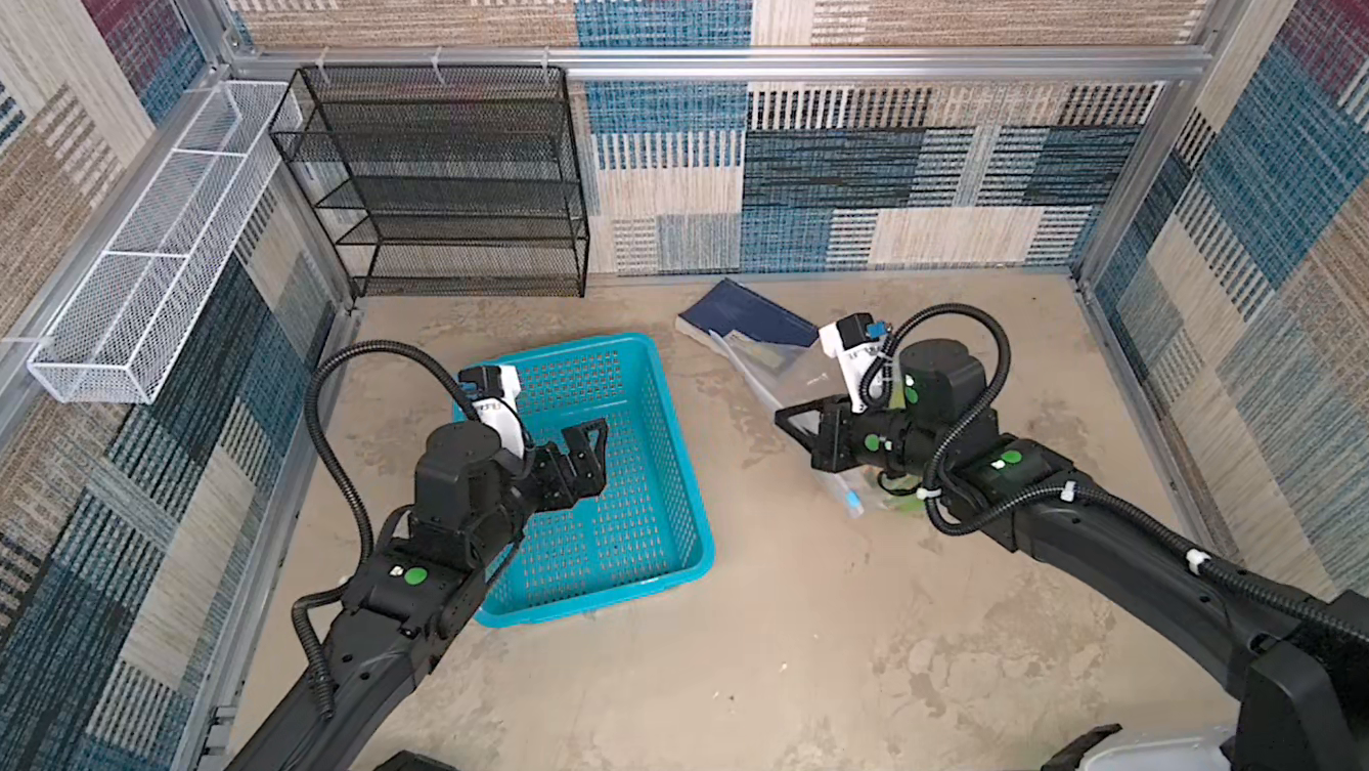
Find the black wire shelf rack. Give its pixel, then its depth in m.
(426, 181), 1.120 m
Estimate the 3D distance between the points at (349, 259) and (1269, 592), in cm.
120.0
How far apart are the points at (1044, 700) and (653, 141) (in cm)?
83.1
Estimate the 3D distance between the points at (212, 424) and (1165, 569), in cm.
97.4
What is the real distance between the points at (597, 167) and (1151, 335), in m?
0.831
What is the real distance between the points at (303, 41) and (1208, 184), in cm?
113.8
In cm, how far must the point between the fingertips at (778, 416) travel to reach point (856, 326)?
13.8
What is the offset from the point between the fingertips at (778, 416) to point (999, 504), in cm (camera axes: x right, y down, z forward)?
14.6, 5.1, -21.2
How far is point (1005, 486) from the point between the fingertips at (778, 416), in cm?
26.6
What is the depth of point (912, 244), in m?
1.234
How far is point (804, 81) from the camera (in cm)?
101.5
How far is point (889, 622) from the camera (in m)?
0.889
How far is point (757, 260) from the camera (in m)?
1.248
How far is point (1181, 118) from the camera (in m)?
1.018
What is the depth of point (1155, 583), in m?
0.503
